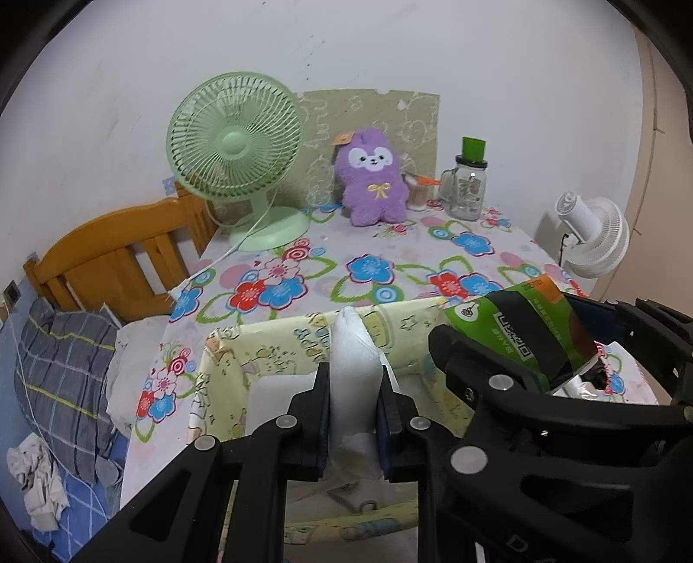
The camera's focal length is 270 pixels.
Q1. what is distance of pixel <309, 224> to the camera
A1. 54.1 cm

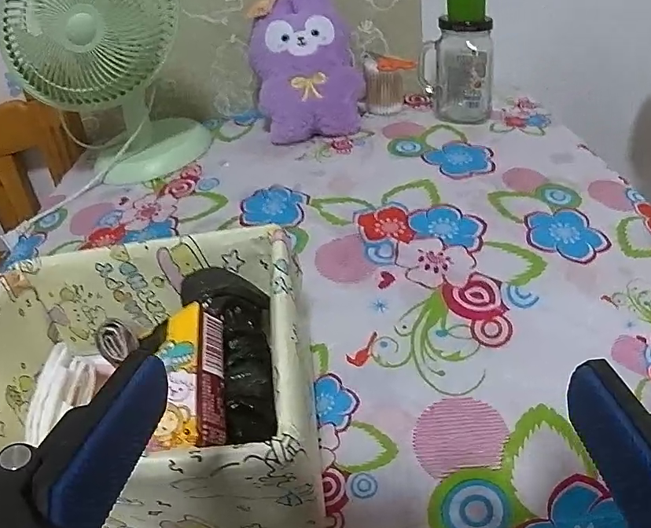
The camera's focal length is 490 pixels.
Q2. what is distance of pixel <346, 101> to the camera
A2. 59.9 cm

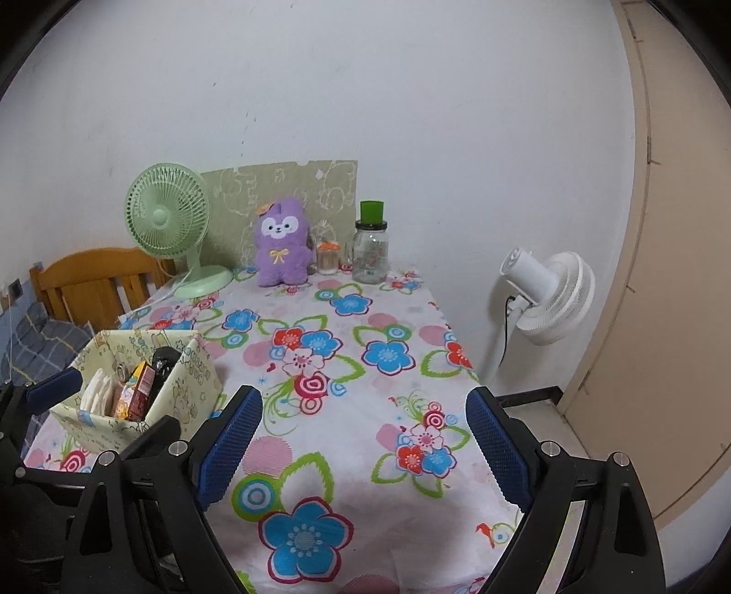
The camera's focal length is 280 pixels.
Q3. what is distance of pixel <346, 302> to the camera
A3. 57.3 cm

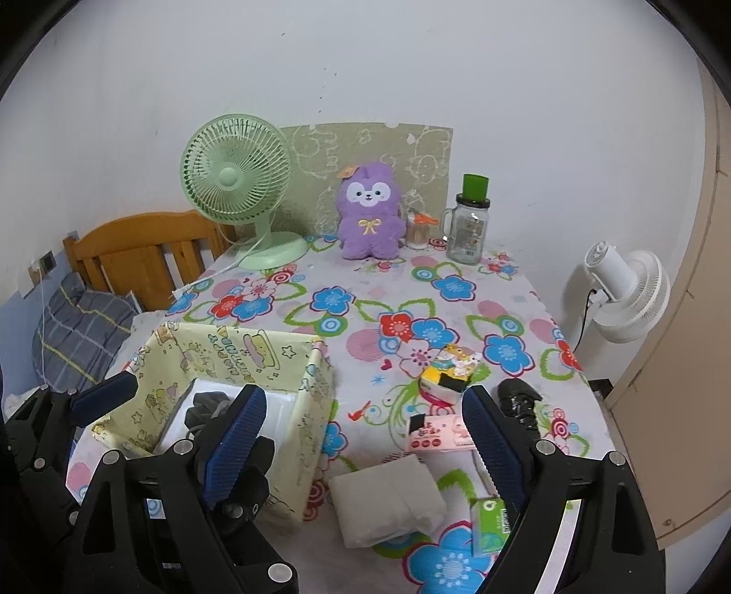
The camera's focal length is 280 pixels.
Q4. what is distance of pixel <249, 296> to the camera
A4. 48.4 cm

